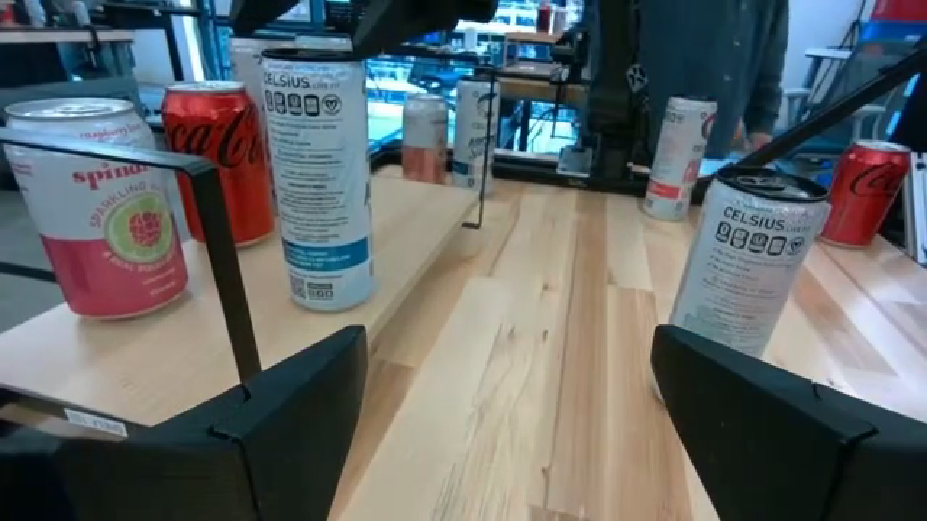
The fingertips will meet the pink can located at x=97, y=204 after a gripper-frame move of 0.20 m to the left, 0.00 m up and 0.14 m forward.
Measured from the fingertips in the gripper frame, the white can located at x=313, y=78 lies 0.09 m to the left, 0.06 m up and 0.17 m forward.
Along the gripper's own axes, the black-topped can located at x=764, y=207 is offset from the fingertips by 0.14 m to the right, 0.00 m up and 0.14 m forward.
